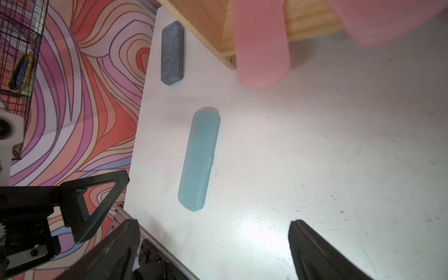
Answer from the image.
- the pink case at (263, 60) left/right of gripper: Right
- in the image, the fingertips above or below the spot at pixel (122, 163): Below
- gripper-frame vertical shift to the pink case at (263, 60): 8 cm up
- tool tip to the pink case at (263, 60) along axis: 19 cm
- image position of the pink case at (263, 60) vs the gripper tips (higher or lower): Higher
